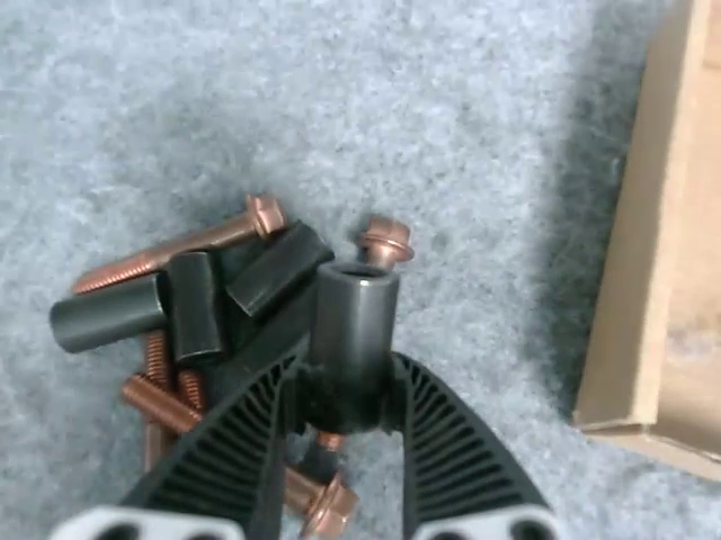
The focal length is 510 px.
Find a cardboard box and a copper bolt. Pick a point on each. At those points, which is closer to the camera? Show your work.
Cardboard box: pixel (649, 394), depth ≈ 11.5 cm
Copper bolt: pixel (386, 236), depth ≈ 16.2 cm
Depths: 11.5 < 16.2
Closer: cardboard box
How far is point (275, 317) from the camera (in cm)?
15.4
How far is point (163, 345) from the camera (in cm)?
15.9
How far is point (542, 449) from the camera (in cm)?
15.1
